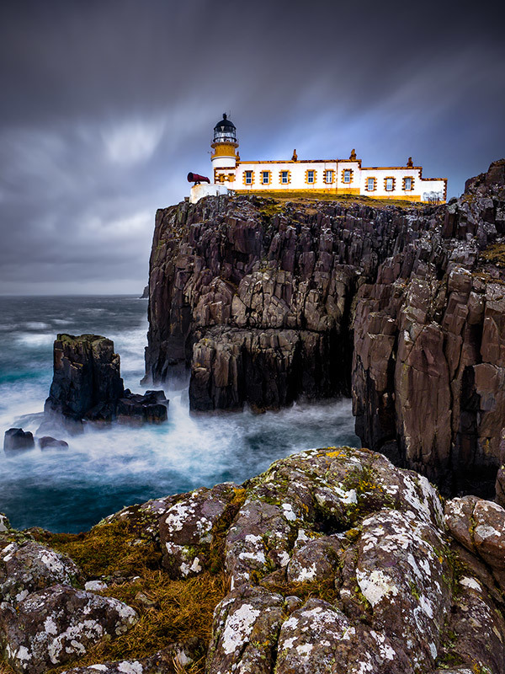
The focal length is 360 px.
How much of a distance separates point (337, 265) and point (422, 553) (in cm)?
3098

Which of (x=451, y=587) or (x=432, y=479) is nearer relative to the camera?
(x=451, y=587)

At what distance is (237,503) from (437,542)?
305 cm

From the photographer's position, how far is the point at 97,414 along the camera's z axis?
28.2 metres

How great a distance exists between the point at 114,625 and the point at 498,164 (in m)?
35.9

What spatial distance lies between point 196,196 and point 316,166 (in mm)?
18896

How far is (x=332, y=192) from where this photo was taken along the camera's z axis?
175ft

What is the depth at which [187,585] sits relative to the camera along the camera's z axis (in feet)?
16.4

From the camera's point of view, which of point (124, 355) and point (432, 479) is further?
point (124, 355)

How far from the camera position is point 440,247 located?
74.8 feet

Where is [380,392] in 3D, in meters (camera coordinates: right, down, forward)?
(7.57, 3.25, 21.45)

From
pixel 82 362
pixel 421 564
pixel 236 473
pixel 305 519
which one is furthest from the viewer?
pixel 82 362

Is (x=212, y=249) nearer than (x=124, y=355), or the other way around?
(x=212, y=249)

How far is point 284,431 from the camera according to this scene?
1141 inches

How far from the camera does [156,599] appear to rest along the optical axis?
4.75m

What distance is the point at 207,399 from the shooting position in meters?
31.1

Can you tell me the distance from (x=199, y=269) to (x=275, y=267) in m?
7.77

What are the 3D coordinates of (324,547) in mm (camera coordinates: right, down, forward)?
(933, 2723, 4719)

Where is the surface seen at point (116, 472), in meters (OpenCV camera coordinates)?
(-8.75, 8.69, 23.42)

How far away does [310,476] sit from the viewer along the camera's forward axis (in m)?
6.63

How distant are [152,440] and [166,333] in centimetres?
1517

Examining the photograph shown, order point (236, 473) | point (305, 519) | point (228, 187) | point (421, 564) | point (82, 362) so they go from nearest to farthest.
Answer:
1. point (421, 564)
2. point (305, 519)
3. point (236, 473)
4. point (82, 362)
5. point (228, 187)

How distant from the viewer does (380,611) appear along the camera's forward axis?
3654 millimetres
